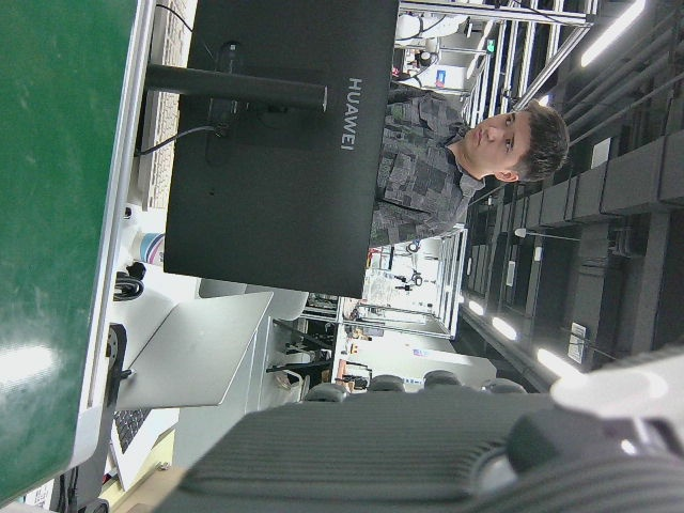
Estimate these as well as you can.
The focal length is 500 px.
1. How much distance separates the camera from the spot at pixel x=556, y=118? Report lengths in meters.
1.096 meters.
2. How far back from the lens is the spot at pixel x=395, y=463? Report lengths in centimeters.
9.0 centimeters.
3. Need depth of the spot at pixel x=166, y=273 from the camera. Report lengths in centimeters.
83.8 centimeters.
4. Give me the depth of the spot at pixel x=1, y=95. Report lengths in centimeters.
21.6 centimeters.
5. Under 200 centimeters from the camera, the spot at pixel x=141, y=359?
Yes.
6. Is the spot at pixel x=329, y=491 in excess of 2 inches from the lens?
Yes.
